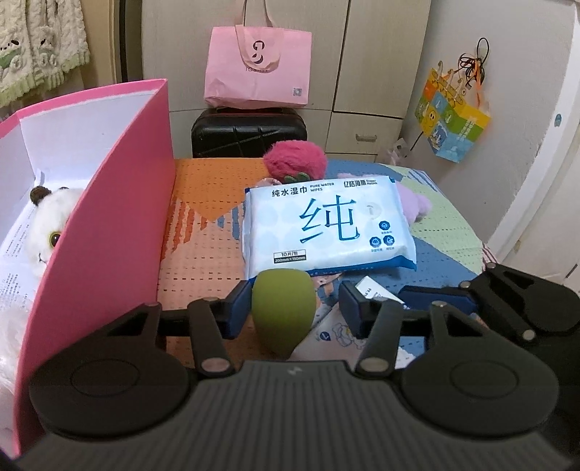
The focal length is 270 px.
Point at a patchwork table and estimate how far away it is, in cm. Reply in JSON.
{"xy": [202, 250], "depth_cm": 20.8}
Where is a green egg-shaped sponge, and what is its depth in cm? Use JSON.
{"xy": [282, 308], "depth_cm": 14.0}
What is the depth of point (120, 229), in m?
0.112
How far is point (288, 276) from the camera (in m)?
0.150
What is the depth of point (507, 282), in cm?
12.6
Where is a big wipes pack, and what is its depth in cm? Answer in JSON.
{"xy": [326, 228], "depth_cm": 18.8}
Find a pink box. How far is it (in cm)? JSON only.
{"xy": [108, 239], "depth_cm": 9.8}
